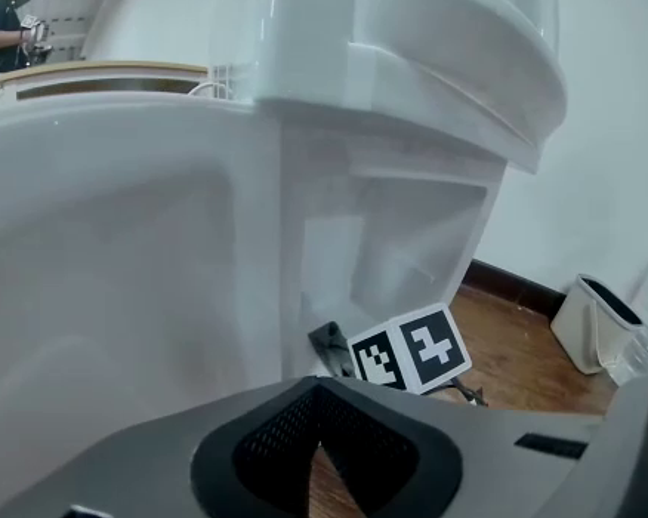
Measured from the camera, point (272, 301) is 11.4cm away.
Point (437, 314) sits 17.9cm from the camera.
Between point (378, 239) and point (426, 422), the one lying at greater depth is point (378, 239).
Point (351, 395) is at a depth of 8.3cm.
